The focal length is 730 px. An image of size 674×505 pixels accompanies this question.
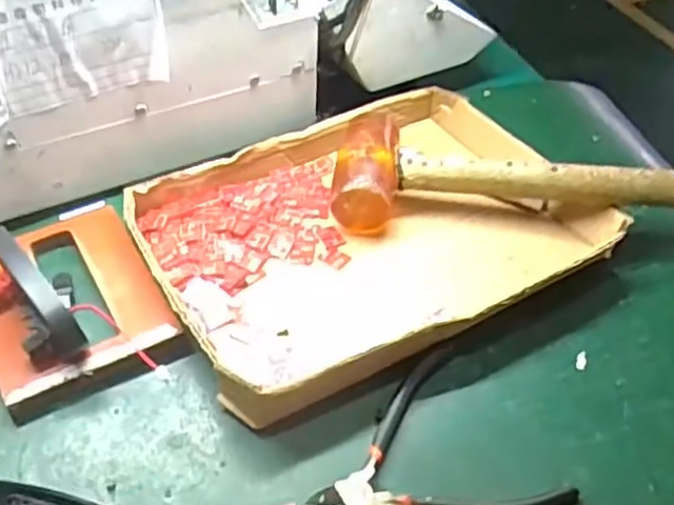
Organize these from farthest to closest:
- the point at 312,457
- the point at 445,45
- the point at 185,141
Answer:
the point at 445,45, the point at 185,141, the point at 312,457

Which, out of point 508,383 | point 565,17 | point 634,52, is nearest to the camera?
point 508,383

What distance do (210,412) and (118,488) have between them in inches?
2.85

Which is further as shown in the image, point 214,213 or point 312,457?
point 214,213

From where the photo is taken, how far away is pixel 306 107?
2.117ft

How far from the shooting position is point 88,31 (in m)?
0.495

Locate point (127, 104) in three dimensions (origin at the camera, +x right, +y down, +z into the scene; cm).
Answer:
(-16.1, -11.4, 55.2)

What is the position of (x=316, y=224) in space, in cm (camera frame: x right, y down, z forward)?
(-1.6, -2.2, 58.1)

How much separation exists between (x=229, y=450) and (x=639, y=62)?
6.164ft

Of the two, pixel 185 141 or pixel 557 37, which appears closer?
pixel 185 141

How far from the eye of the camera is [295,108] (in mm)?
639

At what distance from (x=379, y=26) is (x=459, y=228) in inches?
7.64

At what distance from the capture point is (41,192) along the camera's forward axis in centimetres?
55.8

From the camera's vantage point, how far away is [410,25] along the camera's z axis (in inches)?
25.73

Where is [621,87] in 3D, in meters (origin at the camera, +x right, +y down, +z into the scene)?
(0.724, -0.419, 1.887)

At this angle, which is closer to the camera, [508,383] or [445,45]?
[508,383]

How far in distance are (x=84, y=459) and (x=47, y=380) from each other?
58 millimetres

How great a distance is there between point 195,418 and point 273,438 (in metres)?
0.052

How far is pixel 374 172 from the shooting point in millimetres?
562

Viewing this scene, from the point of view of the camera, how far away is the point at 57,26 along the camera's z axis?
483 mm

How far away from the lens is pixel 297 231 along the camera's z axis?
0.572m

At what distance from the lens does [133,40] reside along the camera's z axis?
0.519 metres

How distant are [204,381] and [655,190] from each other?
1.161 feet
